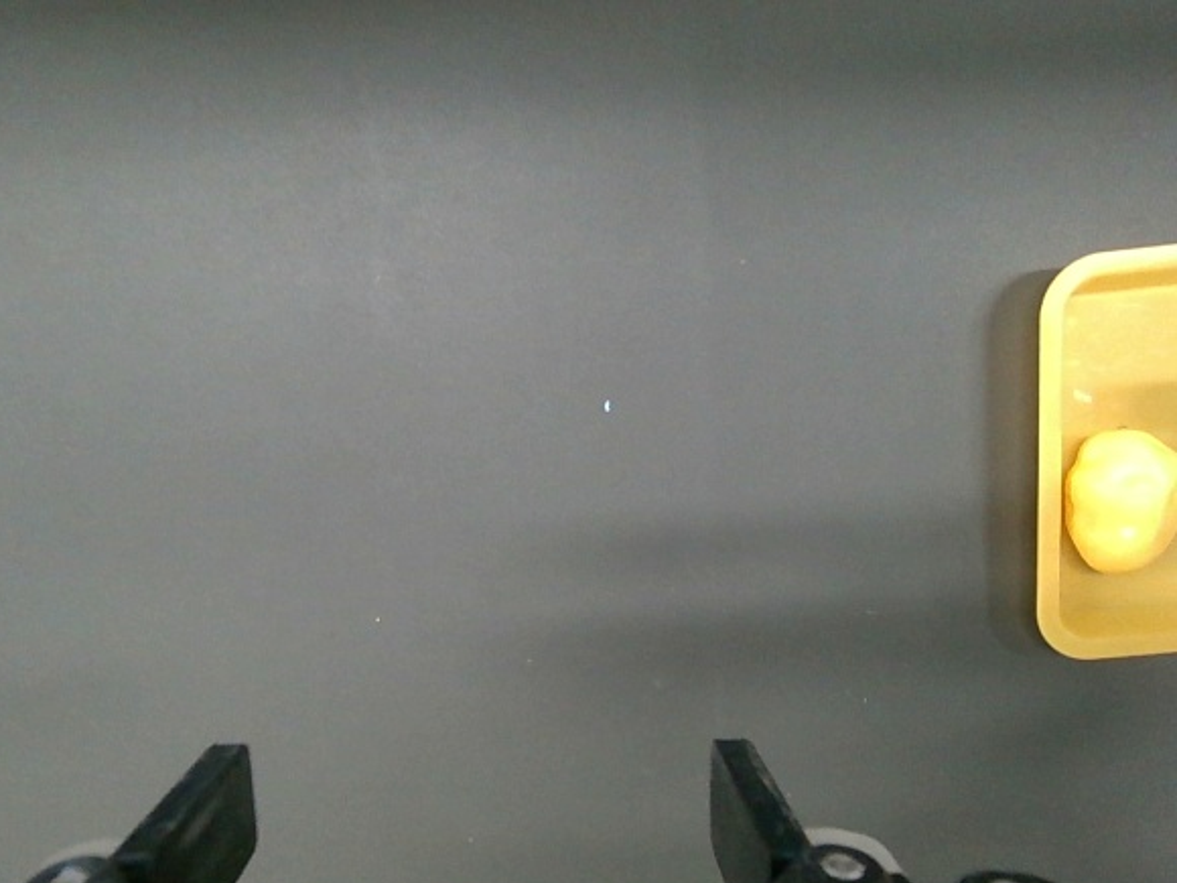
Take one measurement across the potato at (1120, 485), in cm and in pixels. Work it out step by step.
Real size ≈ 9.2 cm
Edge pixels: (1120, 429), (1120, 573)
Apparent size = 573 - 429 = 144 px
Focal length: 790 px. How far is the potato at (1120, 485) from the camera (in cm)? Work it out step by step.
Depth = focal length × real size / apparent size = 790 × 9.2 / 144 = 50.5 cm
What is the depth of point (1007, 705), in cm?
56.1
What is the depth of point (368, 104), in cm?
49.7
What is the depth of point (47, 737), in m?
0.58
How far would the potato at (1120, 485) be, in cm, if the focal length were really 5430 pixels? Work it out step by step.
Depth = focal length × real size / apparent size = 5430 × 9.2 / 144 = 346.9 cm
